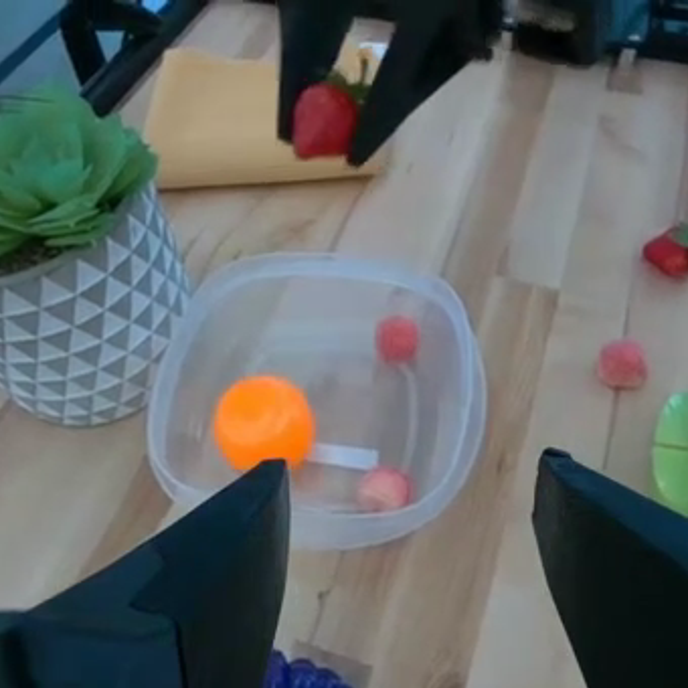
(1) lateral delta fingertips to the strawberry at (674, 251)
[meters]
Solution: Best guess: 0.204 m right.
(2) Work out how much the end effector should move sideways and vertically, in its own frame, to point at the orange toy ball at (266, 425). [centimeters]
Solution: Move the gripper 5.1 cm left and 8.4 cm down.
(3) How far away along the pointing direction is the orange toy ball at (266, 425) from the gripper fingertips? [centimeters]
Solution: Looks like 20.6 cm.
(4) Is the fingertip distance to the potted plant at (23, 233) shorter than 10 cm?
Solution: no
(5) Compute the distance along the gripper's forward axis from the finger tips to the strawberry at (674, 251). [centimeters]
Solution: Around 33.2 cm forward.
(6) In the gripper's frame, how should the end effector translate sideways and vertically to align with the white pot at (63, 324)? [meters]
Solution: The alignment correction needed for the white pot at (63, 324) in the tool frame is 0.148 m left and 0.032 m down.
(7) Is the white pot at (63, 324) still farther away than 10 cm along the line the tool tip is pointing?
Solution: yes
